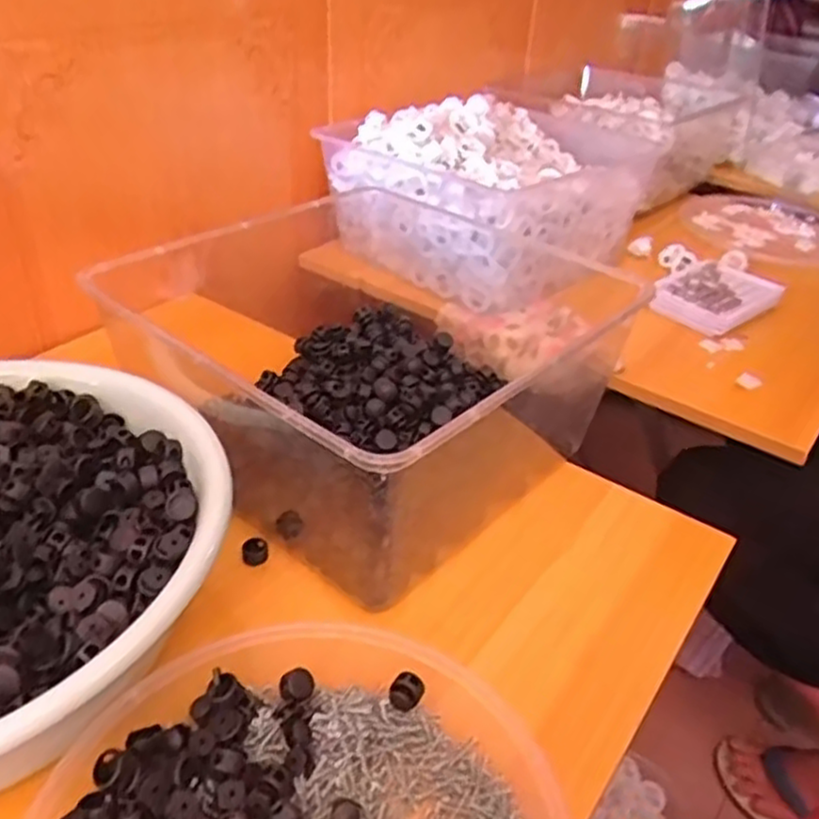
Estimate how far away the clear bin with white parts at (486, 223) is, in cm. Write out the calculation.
Edge pixels: (313, 131), (626, 236)
Real span ~ 39.3 cm
Span in pixels = sqrt((626 - 313)**2 + (236 - 131)**2) = 330 px
Focal length ~ 730 px
Depth = focal length * real span / span in pixels = 730 * 39.3 / 330 = 86.9 cm
